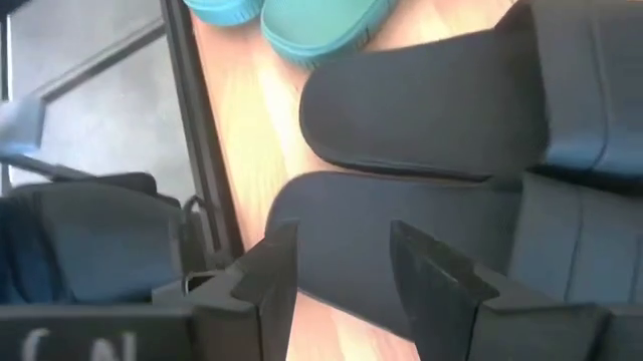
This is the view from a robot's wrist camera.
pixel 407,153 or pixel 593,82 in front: Pixel 593,82.
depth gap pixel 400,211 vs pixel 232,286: 0.117 metres.
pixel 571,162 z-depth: 0.134 metres.
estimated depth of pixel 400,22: 0.236 metres.
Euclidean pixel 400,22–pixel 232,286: 0.234 metres.
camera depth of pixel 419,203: 0.176 metres.
